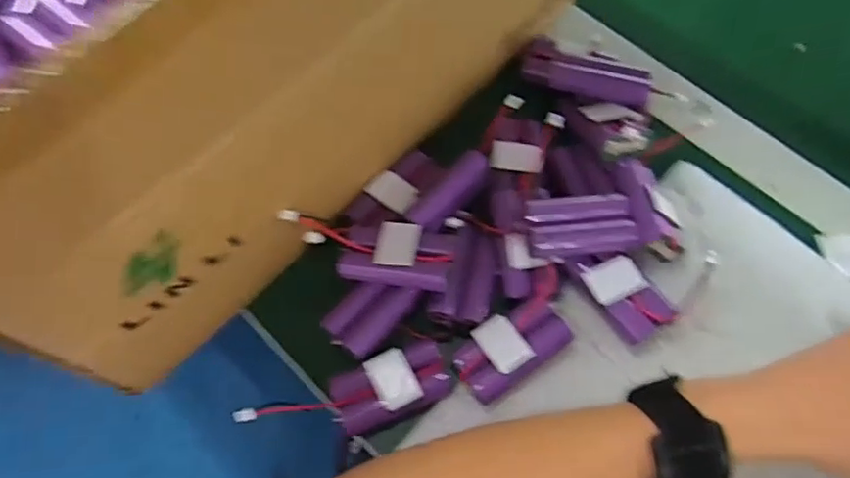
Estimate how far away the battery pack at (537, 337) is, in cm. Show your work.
Edges: (465, 383), (563, 319)
Physical size ≈ 6.7 cm
Size in pixels = √((563 - 465)² + (383 - 319)²) = 117 px
Focal length ≈ 610 px
Depth = focal length · physical size / size in pixels = 610 · 6.7 / 117 = 34.9 cm
